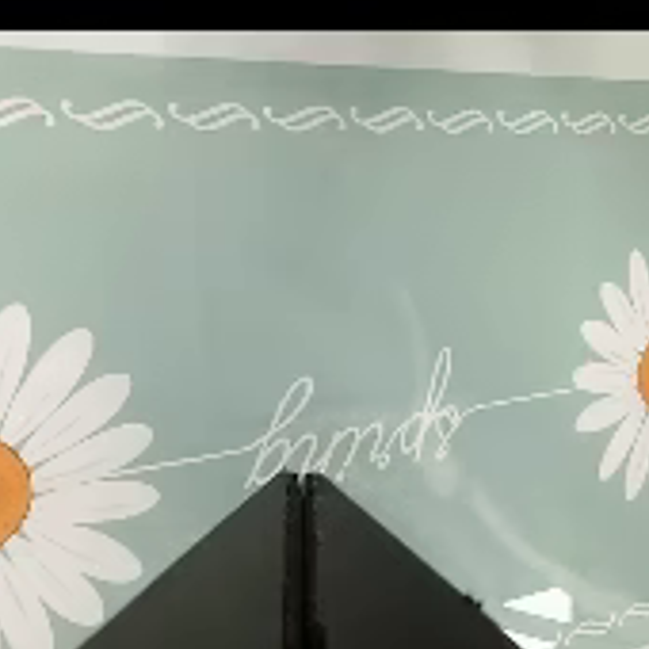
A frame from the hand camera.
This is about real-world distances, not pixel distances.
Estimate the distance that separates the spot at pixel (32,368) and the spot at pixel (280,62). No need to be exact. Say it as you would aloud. Five inches
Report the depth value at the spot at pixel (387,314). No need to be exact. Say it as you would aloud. Fourteen inches
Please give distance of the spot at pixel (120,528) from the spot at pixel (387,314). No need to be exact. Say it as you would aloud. Five inches
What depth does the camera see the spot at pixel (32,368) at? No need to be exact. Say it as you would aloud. Eleven inches
